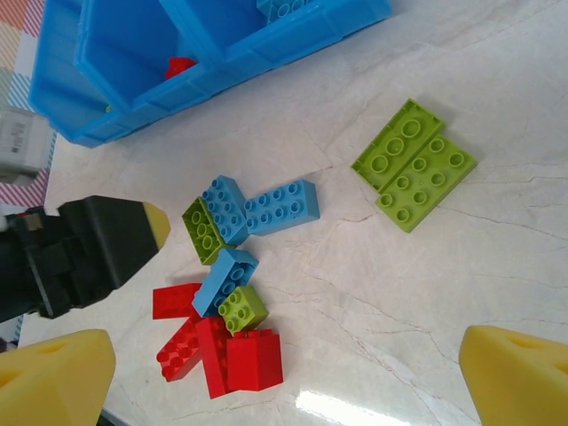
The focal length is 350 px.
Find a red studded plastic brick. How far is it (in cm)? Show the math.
Position in the image: (253, 351)
Edges: (228, 363), (280, 358)
Span in the image = √((280 - 228)² + (363 - 358)²) = 52 px
True span ≈ 4.2 cm
Depth = focal length × true span / span in the image = 350 × 4.2 / 52 = 28.3 cm
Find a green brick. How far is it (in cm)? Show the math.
Position in the image: (438, 168)
Edges: (389, 217), (459, 147)
Span in the image = √((459 - 389)² + (217 - 147)²) = 99 px
True span ≈ 6.3 cm
Depth = focal length × true span / span in the image = 350 × 6.3 / 99 = 22.3 cm
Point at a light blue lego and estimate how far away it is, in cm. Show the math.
Position in the image: (232, 271)
Edges: (204, 316), (243, 250)
Span in the image = √((243 - 204)² + (316 - 250)²) = 77 px
True span ≈ 6.8 cm
Depth = focal length × true span / span in the image = 350 × 6.8 / 77 = 30.9 cm
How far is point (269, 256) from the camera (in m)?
0.313
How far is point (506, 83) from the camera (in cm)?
22.1
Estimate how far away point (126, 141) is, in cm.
50.8
